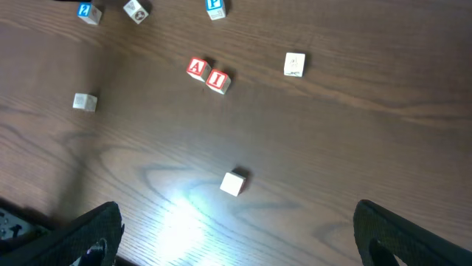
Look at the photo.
With respect to the red letter-I wooden cube seen at column 199, row 69, the block seen at column 293, row 58 is positioned to the right in the frame.
The vertical direction in the image that takes the gripper away from the block seen at column 293, row 58 is down.
